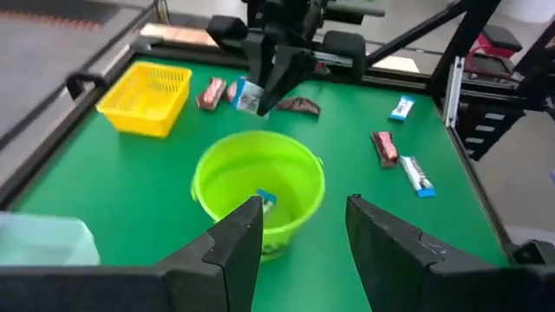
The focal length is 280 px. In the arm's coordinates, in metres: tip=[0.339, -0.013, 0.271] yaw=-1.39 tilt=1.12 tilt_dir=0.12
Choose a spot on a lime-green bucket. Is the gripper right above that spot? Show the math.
Lime-green bucket: pixel (257, 159)
Going straight down, the gripper lands: below the image
Error right in the image ≈ -0.019 m
Error up in the image ≈ 0.211 m
Image right, in the arm's axes = (cos(yaw), sin(yaw)) = (cos(-1.39), sin(-1.39)) = (0.180, -0.984)
Image up, in the arm's axes = (-sin(yaw), cos(yaw)) = (0.984, 0.180)
Move = error right × image right + error up × image up = -0.019 × (0.180, -0.984) + 0.211 × (0.984, 0.180) = (0.204, 0.057) m
New position = tip + move = (0.339, -0.013) + (0.204, 0.057) = (0.543, 0.044) m
Length of the move = √(0.204² + 0.057²) = 0.212 m
Lined up (within 0.02 m)? 0.212 ≥ 0.02, so no
